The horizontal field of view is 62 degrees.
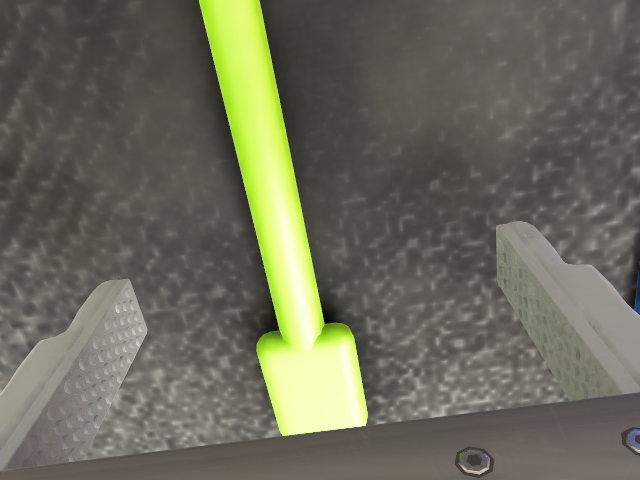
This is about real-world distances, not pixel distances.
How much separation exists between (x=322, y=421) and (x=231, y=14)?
0.142 m

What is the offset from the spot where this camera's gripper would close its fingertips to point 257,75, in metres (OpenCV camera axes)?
(-0.015, -0.057, -0.019)

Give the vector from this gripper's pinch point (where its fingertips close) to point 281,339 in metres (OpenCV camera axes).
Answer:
(-0.011, 0.022, 0.020)

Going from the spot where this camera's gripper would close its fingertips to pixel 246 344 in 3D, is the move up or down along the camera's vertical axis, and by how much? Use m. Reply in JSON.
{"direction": "down", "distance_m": 0.027}

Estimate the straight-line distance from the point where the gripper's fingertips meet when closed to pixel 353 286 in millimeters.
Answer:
30

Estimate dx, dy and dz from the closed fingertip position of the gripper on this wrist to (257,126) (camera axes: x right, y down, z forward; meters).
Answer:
(-0.016, -0.044, -0.014)

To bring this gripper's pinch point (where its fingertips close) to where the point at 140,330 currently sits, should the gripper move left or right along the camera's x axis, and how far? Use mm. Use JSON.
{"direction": "left", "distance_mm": 53}

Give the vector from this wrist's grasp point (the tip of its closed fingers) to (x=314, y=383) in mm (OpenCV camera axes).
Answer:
(0, 39, 25)

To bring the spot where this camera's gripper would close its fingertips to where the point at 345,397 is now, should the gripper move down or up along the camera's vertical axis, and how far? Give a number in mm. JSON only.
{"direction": "down", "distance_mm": 45}

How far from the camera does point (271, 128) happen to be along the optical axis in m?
0.152

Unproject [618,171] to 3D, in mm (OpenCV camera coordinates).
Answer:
(96, -22, 172)

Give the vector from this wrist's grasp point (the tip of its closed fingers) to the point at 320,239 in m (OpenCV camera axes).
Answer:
(0.002, -0.012, 0.018)

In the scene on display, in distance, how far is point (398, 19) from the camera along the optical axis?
0.153 meters

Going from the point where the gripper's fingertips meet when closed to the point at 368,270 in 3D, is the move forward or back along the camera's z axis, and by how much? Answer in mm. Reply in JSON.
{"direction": "forward", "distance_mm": 23}

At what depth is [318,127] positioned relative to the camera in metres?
0.166

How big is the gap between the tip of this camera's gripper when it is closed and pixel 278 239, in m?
0.017

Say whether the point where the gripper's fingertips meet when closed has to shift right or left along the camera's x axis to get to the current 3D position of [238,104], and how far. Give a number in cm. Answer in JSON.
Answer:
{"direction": "left", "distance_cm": 2.1}

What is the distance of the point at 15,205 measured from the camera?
177 millimetres
